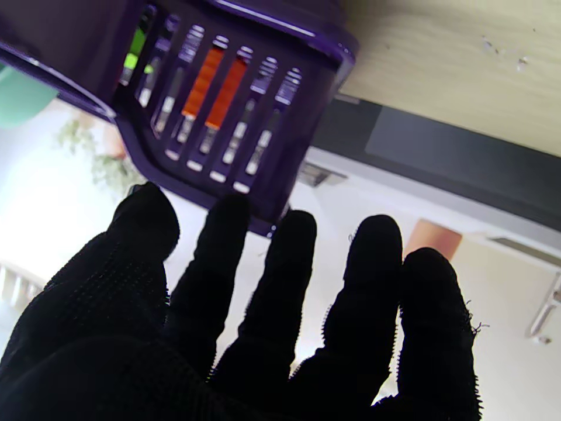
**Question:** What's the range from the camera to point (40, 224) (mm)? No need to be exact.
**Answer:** Looks like 818 millimeters.

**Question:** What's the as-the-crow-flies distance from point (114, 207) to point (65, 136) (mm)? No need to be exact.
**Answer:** About 231 millimeters apart.

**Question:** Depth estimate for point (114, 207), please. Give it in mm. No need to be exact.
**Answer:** That's 799 millimeters.

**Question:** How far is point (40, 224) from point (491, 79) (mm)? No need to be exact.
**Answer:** About 1014 millimeters.

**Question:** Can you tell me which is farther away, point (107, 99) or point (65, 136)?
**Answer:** The more distant is point (65, 136).

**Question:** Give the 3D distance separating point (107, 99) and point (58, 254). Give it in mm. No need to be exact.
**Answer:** Just about 826 millimeters.

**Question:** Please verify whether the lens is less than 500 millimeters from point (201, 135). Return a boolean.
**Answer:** true

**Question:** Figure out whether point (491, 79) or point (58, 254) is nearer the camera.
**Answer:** Point (491, 79), I think.

